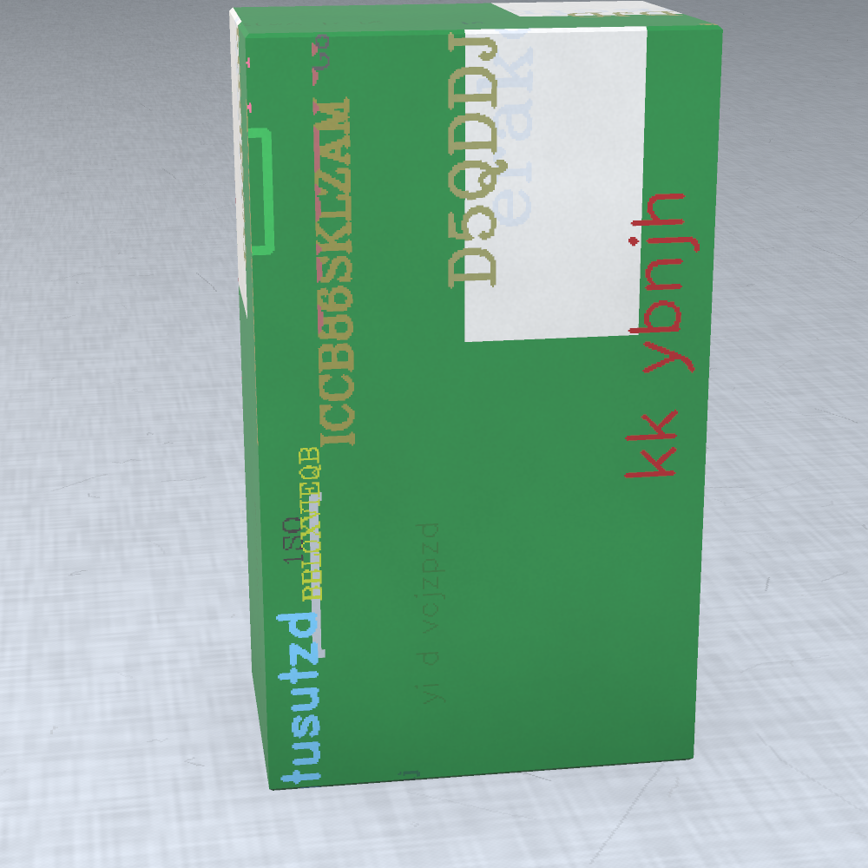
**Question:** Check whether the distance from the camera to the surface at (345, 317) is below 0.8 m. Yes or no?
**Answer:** yes

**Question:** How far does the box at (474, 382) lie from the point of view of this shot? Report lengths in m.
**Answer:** around 0.385 m

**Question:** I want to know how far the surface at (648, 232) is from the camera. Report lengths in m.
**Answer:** around 0.382 m

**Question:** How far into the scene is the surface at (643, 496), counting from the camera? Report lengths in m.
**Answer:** around 0.398 m

